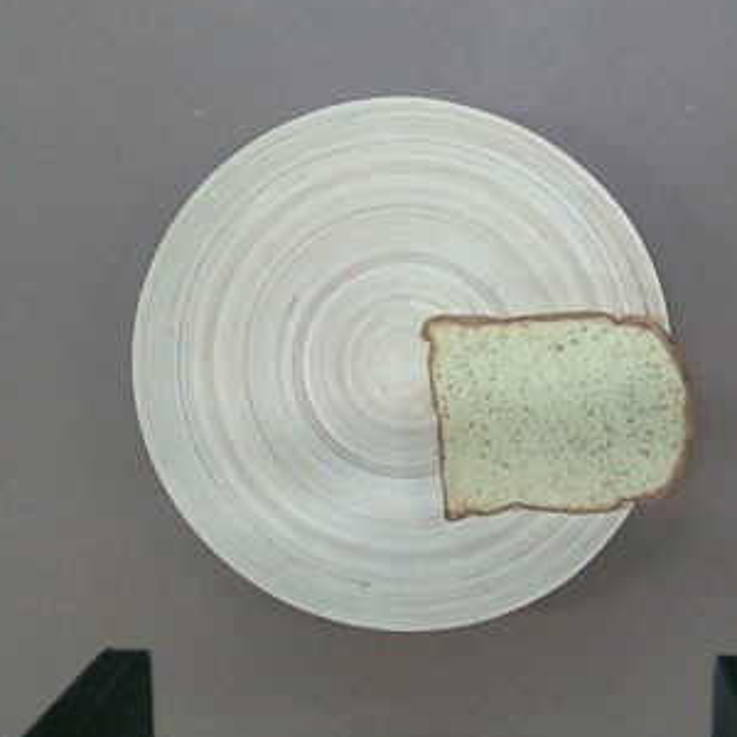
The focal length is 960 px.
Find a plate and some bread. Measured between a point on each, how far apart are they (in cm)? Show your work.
Plate: pixel (382, 214), depth ≈ 53.7 cm
Bread: pixel (563, 411), depth ≈ 52.1 cm
Gap in the image plane ≈ 14.9 cm
Depth gap = 53.7 − 52.1 = 1.6 cm
Total distance = √(gap in the image plane² + depth gap²) = √(14.9² + 1.6²) = 15.0 cm
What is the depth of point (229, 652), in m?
0.589
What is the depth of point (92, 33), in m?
0.542
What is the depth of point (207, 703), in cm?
59.2
